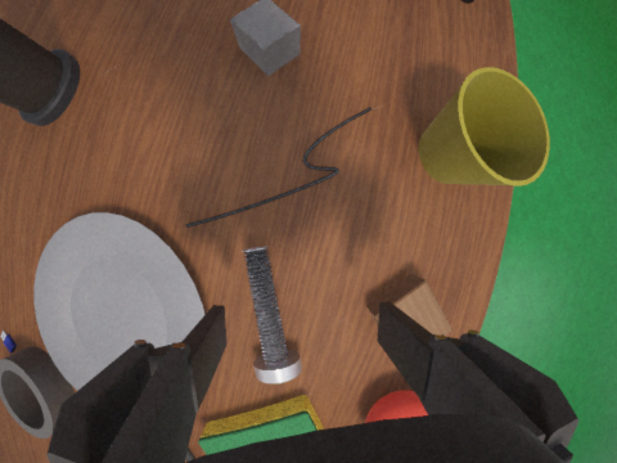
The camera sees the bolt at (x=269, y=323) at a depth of 220 mm.
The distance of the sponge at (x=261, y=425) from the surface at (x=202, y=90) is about 292 mm.
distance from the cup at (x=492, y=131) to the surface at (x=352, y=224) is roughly 142 mm
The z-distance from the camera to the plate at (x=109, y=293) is 235 mm.
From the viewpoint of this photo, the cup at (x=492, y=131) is 209 mm away.
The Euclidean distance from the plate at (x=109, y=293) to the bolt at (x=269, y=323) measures 154 mm.
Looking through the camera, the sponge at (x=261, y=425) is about 217 mm away.
